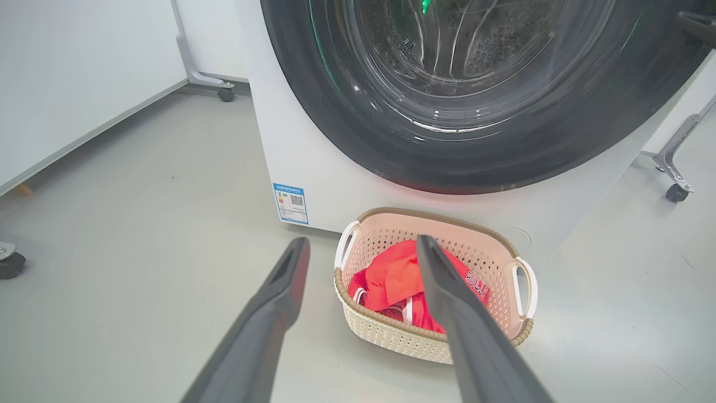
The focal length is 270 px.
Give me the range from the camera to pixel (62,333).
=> Around 33.7 cm.
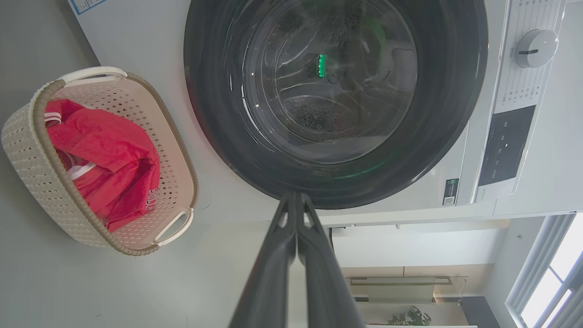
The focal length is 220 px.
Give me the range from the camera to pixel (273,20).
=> Around 36.3 cm.
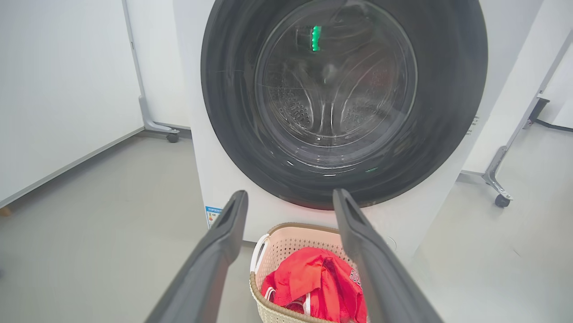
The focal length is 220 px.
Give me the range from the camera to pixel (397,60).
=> Around 37.8 cm.
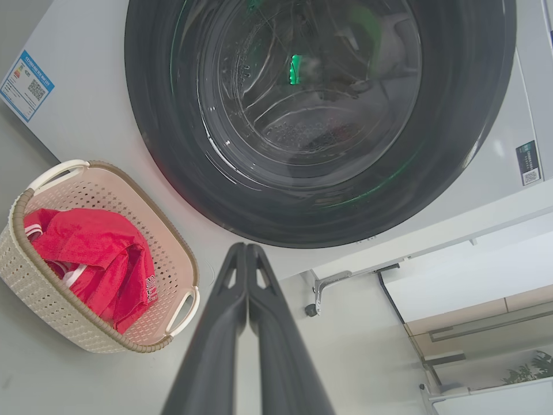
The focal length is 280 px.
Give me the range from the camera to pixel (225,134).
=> Around 44.0 cm.
